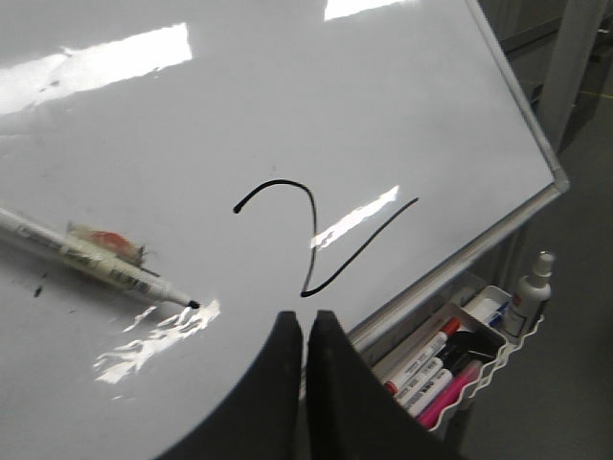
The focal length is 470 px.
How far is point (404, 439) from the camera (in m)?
0.07
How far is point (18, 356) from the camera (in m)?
0.26
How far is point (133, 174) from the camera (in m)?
0.31
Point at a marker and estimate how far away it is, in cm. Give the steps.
Pixel: (92, 259)
Edge pixels: (91, 275), (103, 247)
Apparent span = √((103 - 91)² + (275 - 247)²) = 30 px
Actual span ≈ 1.7 cm
Distance = focal length · actual span / apparent span = 470 · 1.7 / 30 = 26.6 cm
